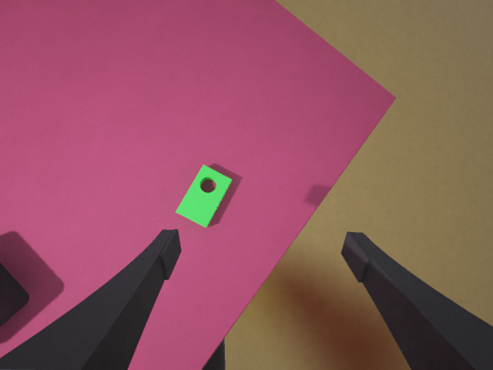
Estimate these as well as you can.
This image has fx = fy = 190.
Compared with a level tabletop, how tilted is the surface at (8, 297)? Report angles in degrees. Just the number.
89
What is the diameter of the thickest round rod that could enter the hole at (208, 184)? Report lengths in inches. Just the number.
0.8
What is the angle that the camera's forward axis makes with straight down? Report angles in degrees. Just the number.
13
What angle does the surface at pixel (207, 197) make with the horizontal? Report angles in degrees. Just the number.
0
